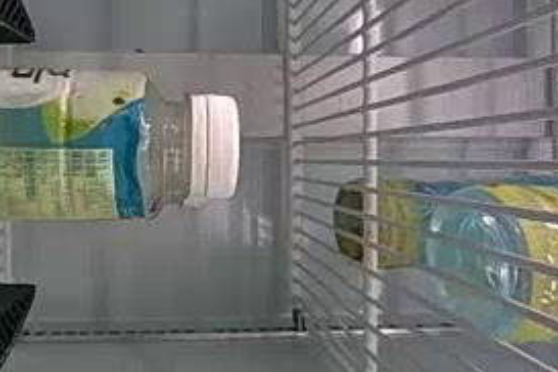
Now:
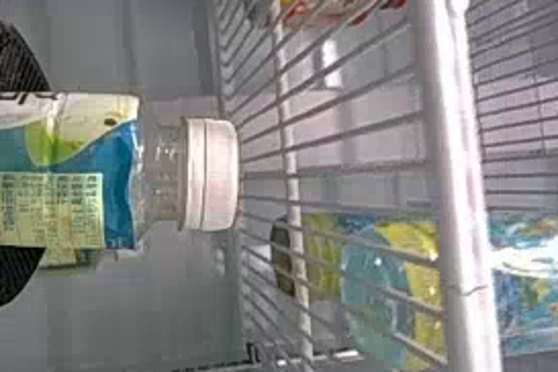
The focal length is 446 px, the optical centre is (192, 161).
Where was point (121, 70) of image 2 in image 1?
[184, 26]
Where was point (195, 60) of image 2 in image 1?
[261, 16]
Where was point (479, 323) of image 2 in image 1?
out of view
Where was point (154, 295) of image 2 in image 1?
[201, 254]
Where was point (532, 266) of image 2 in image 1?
out of view
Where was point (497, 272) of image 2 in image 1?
out of view
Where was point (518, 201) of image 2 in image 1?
out of view
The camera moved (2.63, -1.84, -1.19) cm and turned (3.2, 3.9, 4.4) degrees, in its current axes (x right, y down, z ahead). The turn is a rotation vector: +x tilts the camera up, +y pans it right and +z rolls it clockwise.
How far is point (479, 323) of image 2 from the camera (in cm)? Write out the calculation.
Match in image 1: out of view, so can't triangulate
Estimated depth ≈ 13.2 cm
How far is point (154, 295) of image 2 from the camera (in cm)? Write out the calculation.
Match in image 1: (201, 254)
Lens distortion: small
Without the rotation = (201, 254) rotated by (-3.2, -3.9, -4.4) degrees = (179, 281)
Parallax in x = 179 − 154 = 25 px
Pixels from centre = 179 − 192 = -13 px
Depth = (focal length × move right − pixels from centre × move ahead) ÷ parallax = (446 × 2.63 − (-13) × (-1.19)) ÷ 25 = (1172.98 − 15.47) ÷ 25 = 1157.51 ÷ 25 = 46.3 cm
